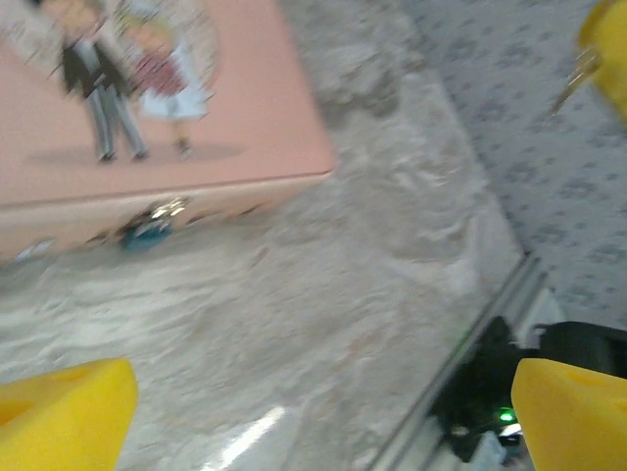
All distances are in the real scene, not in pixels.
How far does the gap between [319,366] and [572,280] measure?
0.55 meters

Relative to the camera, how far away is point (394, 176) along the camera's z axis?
46.5 cm

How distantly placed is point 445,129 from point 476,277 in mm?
230

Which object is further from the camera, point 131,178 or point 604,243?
point 604,243

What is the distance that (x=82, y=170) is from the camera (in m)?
0.17

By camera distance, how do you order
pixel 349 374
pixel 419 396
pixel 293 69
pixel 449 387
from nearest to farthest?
pixel 293 69 → pixel 349 374 → pixel 419 396 → pixel 449 387

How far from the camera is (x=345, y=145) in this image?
422mm

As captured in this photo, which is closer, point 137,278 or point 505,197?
point 137,278

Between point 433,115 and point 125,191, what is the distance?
505 mm

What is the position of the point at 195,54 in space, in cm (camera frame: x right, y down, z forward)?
(-7.1, -10.5, 22.1)

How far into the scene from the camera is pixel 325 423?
30.5cm

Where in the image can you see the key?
(578, 77)

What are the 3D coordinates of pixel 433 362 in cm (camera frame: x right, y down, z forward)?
(12.3, 13.5, 41.0)

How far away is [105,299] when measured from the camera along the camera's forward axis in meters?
0.23

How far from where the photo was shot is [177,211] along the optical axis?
0.22m

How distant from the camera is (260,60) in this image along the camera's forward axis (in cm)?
25.3

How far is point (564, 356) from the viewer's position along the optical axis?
1.160 ft

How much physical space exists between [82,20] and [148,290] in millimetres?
155
